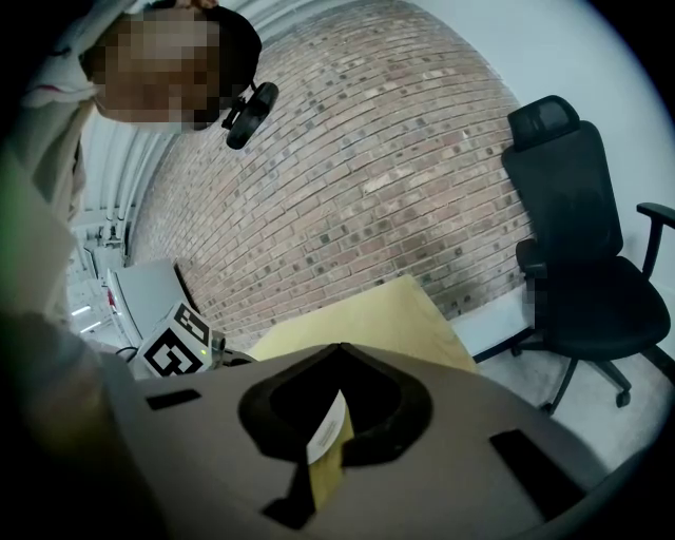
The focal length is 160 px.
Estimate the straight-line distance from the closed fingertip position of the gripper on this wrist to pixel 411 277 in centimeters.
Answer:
42.0

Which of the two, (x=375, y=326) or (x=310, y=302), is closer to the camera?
(x=375, y=326)

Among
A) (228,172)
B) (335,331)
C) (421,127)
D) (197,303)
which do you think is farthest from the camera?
(197,303)

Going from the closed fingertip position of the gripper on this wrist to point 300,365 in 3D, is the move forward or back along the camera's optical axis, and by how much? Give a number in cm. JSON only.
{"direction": "back", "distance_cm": 3.3}

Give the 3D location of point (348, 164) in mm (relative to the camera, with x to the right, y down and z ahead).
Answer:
(37, -433, 621)

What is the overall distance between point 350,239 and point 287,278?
397 mm

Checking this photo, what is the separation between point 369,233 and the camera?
0.68m

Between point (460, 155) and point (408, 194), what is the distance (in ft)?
1.01

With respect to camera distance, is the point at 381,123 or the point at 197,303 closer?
the point at 381,123

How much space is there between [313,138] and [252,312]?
3.474ft

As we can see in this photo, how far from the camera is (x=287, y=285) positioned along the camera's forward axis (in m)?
0.83

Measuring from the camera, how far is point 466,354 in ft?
0.48

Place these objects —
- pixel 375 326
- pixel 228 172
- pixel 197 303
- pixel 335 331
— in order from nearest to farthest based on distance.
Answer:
pixel 375 326 < pixel 335 331 < pixel 228 172 < pixel 197 303

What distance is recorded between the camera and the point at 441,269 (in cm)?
63.9

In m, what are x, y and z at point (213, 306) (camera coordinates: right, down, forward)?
(-0.994, 0.336, 1.029)

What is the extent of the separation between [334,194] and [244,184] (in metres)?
0.53

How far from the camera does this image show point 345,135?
0.59 metres

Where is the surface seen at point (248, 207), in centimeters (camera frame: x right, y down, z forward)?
(-50.0, -30.9, 76.8)

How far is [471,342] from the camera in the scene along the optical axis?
2.230ft

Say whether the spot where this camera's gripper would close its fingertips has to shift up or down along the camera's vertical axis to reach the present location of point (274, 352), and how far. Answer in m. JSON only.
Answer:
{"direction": "down", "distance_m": 0.203}

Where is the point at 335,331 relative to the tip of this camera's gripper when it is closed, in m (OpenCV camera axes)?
(-0.003, 0.117, 0.269)

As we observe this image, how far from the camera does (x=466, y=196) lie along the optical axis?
542mm

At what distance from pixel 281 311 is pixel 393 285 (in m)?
0.69

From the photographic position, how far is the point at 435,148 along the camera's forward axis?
52.4 centimetres

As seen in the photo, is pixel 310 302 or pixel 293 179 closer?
pixel 293 179

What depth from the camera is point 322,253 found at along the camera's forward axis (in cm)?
74.3

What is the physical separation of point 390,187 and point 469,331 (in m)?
0.84
